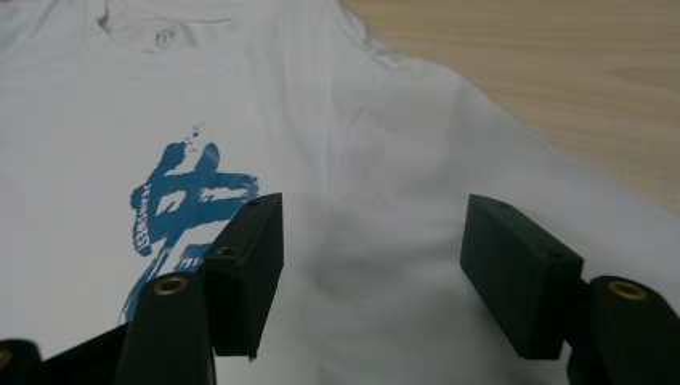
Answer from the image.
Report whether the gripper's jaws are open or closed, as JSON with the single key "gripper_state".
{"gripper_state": "open"}
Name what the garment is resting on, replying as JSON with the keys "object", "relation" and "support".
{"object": "white T-shirt", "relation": "on", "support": "light wood-grain surface"}
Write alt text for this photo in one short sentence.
A black gripper hovers over a white T-shirt with a blue brushstroke-style print.
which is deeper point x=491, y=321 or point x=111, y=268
Point x=111, y=268
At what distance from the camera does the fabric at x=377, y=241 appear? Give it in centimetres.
11.8 cm
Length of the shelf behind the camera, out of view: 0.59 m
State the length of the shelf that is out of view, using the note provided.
0.59 m
